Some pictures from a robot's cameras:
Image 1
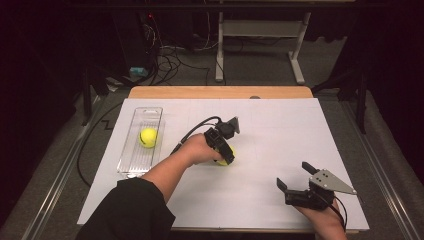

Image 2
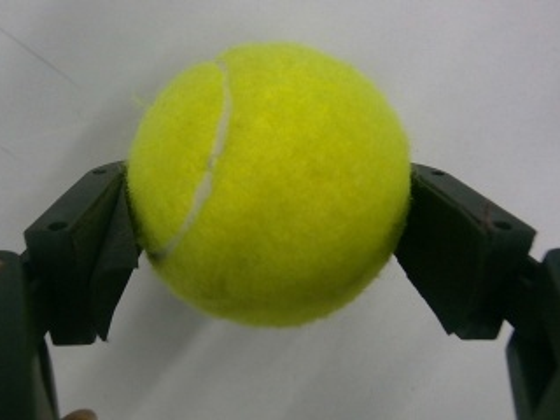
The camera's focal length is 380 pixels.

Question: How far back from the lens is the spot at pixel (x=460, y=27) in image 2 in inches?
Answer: 5.7

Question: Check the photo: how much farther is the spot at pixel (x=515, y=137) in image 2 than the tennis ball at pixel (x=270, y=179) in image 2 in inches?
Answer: 3.7

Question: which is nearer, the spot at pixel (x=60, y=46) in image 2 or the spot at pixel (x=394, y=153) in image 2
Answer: spot at pixel (x=394, y=153) in image 2

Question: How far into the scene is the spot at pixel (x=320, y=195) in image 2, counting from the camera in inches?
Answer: 2.6

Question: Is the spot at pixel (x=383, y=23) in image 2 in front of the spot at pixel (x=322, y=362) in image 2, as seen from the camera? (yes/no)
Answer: Yes

